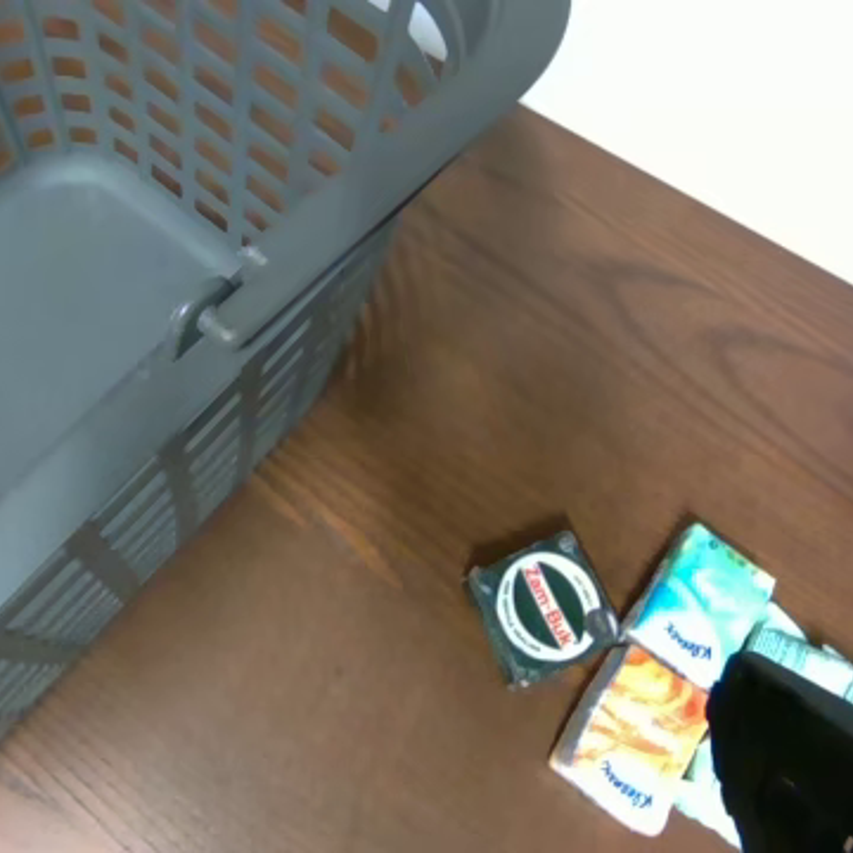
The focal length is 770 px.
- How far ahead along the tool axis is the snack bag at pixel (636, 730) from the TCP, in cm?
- 20.1 cm.
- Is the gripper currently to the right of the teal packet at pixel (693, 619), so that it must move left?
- No.
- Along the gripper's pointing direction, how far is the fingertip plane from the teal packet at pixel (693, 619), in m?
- 0.242 m.
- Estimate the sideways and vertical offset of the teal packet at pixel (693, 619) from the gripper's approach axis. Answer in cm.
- Right by 18.6 cm / down by 19.2 cm.
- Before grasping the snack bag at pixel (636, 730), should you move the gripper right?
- Yes.
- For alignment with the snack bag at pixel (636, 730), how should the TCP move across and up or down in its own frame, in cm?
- Right by 14.9 cm / down by 22.6 cm.
